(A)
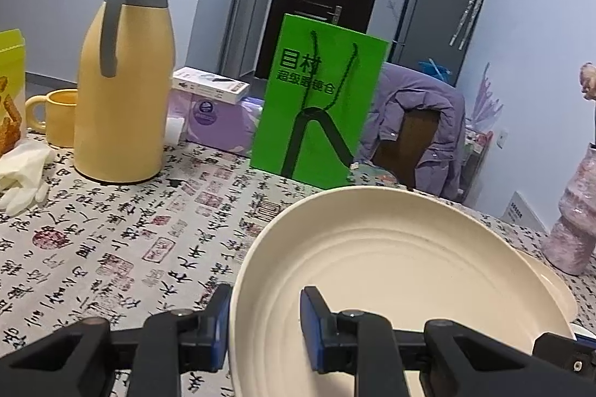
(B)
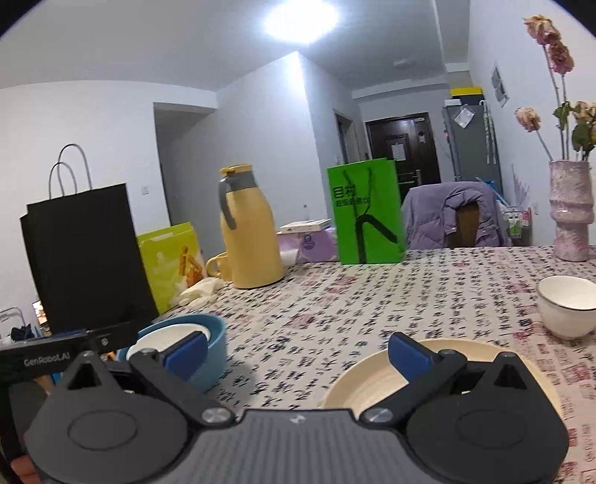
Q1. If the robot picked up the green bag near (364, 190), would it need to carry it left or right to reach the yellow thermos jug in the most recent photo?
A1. left

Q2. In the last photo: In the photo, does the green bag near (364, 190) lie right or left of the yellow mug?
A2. right

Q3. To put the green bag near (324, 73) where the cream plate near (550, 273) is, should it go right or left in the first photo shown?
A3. right

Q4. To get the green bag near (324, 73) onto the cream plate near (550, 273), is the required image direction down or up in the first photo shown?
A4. down

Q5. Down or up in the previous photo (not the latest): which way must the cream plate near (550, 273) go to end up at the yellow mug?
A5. up

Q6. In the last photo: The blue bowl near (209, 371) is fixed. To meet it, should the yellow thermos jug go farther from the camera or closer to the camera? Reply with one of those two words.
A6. closer

